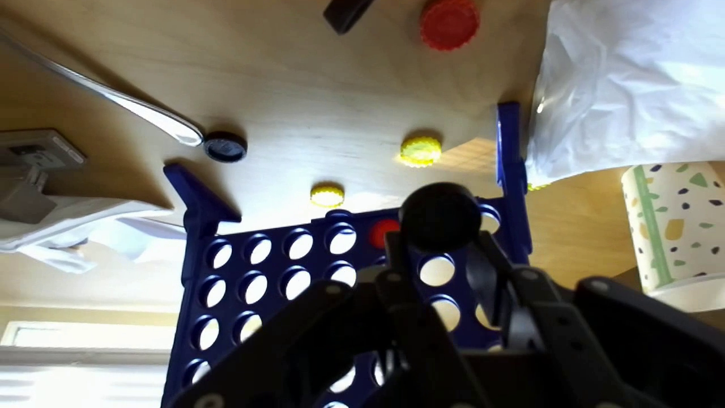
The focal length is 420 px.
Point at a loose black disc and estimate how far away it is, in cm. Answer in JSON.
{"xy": [226, 147], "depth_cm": 31.1}
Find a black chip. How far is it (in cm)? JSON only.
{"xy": [439, 217], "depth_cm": 17.0}
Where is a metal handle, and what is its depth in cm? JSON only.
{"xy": [150, 115], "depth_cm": 28.2}
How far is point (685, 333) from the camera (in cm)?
9.9
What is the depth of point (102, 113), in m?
0.29
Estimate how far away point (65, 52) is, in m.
0.24
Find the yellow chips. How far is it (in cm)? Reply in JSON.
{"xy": [421, 151], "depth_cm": 32.0}
